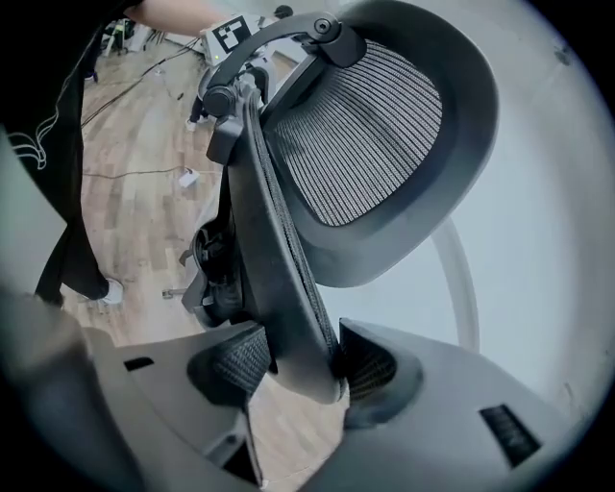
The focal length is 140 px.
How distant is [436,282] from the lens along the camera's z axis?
0.786 meters

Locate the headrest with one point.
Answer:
[376, 144]

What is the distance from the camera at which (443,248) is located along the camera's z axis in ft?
2.508

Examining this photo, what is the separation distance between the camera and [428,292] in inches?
32.11
